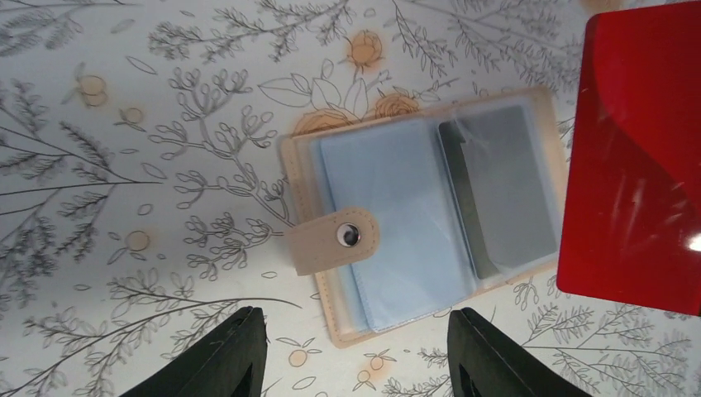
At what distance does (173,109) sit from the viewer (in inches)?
6.35

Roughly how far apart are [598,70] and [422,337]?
14.3cm

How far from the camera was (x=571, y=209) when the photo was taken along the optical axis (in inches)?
4.40

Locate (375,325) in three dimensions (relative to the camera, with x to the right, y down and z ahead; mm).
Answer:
(11, 61, 170)

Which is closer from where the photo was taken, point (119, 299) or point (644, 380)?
point (119, 299)

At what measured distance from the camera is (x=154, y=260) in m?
0.155

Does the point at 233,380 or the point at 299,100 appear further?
the point at 299,100

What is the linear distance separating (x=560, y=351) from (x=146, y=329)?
0.222 meters

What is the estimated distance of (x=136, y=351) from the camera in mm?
151

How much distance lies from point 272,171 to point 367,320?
0.277ft

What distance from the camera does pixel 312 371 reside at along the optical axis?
0.559 feet

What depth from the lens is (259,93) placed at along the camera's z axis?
0.564ft

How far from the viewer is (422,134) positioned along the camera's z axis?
0.182 m

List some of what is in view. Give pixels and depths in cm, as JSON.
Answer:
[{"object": "dark card", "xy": [508, 186], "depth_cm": 19.4}]

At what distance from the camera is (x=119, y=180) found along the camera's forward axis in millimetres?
154

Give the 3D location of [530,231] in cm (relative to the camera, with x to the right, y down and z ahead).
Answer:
(9.9, 1.9, 19.7)

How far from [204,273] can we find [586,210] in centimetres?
15.1

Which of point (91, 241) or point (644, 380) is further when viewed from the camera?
point (644, 380)
